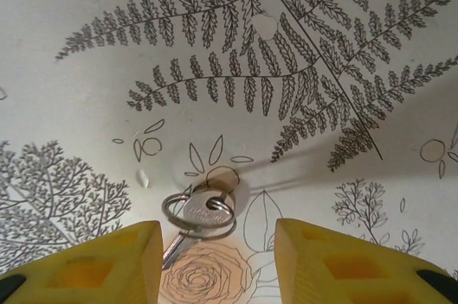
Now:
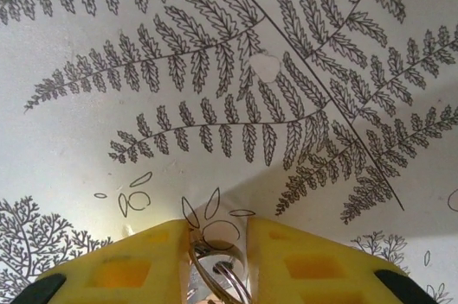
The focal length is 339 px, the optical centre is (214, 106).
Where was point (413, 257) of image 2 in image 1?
[390, 204]
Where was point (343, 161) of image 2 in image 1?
[330, 112]
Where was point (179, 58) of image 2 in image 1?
[192, 16]
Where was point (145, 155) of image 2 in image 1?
[158, 103]
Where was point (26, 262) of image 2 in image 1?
[49, 204]
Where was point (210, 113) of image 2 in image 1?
[217, 66]
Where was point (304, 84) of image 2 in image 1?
[297, 42]
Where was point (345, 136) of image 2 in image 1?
[332, 90]
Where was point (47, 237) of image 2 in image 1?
[68, 179]
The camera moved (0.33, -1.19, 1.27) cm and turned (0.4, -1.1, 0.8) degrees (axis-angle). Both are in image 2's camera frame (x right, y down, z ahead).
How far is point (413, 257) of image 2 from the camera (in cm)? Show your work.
In image 1: (390, 204)
Lens distortion: small
With the camera's turn undone = (390, 204) rotated by (-0.4, 1.1, -0.8) degrees = (400, 205)
Parallax in y = 205 - 257 = -52 px
Pixels from centre = 205 - 106 = 99 px
Depth = (focal length * move down - pixels from centre * move ahead) / parallax = (339 * (-1.19) - 99 * 1.27) / (-52) = (-403.41 - 125.73) / (-52) = -529.14 / (-52) = 10.2 cm
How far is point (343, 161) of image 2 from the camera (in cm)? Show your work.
In image 1: (330, 112)
Lens distortion: small
With the camera's turn undone = (330, 112) rotated by (-0.4, 1.1, -0.8) degrees = (337, 113)
Parallax in y = 113 - 161 = -48 px
Pixels from centre = 113 - 106 = 7 px
Depth = (focal length * move down - pixels from centre * move ahead) / parallax = (339 * (-1.19) - 7 * 1.27) / (-48) = (-403.41 - 8.89) / (-48) = -412.3 / (-48) = 8.6 cm
